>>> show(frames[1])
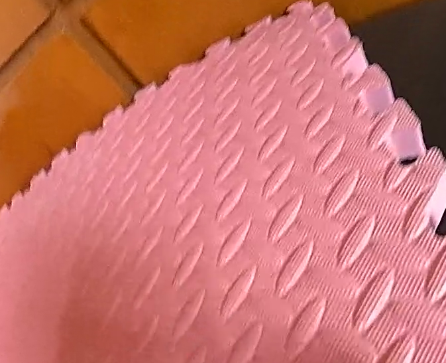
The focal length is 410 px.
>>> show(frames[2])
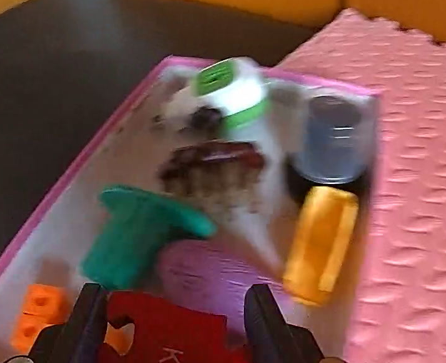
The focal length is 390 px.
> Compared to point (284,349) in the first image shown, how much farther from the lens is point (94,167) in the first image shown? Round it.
Point (94,167) in the first image shown is farther by 23cm.
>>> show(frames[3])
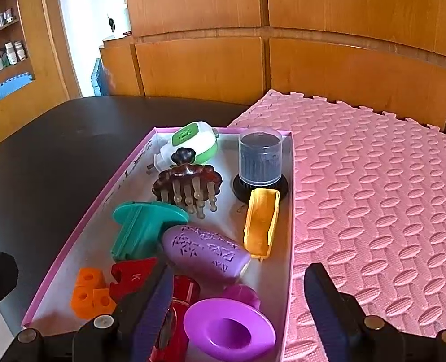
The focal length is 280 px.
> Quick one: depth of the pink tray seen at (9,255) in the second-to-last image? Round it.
Depth: 20cm.
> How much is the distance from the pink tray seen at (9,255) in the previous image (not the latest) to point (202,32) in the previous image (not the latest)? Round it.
41cm or so.
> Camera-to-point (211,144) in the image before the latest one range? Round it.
I'd estimate 20cm.
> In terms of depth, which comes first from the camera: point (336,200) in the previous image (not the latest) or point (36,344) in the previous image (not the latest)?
Point (36,344) in the previous image (not the latest) sits closer.
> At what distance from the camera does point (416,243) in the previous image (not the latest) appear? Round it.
Roughly 22cm from the viewpoint.
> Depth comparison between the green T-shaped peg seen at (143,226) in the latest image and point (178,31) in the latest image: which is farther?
Point (178,31) in the latest image, by depth.
